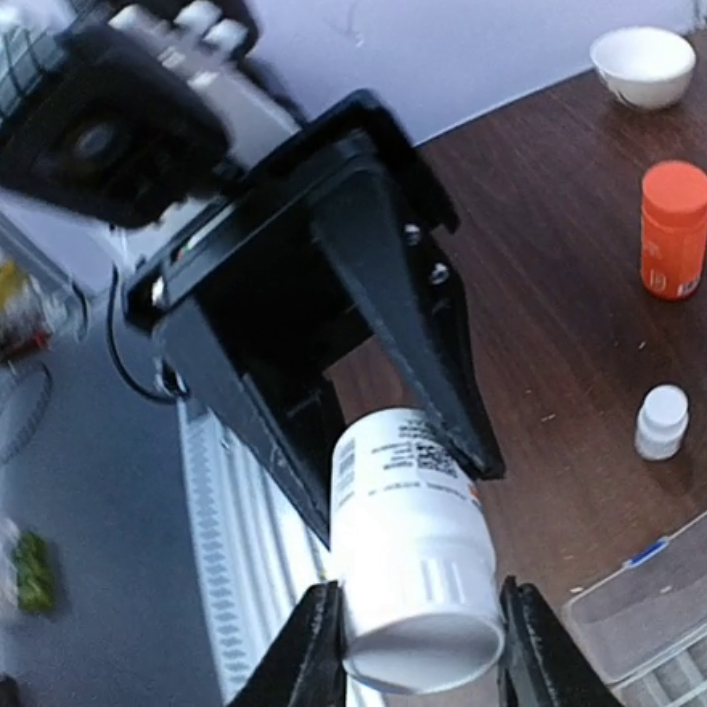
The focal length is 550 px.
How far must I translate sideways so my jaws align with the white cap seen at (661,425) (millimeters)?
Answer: 152 millimeters right
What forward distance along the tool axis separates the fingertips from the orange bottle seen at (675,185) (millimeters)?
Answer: approximately 299 millimeters
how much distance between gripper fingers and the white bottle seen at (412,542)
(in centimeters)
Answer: approximately 1.6 centimeters
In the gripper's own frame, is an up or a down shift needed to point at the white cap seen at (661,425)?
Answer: down
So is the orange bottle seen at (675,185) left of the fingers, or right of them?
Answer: right
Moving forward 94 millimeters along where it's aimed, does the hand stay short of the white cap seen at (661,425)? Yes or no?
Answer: yes
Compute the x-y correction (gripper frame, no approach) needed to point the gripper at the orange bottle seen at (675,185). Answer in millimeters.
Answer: 184 millimeters right and 32 millimeters up
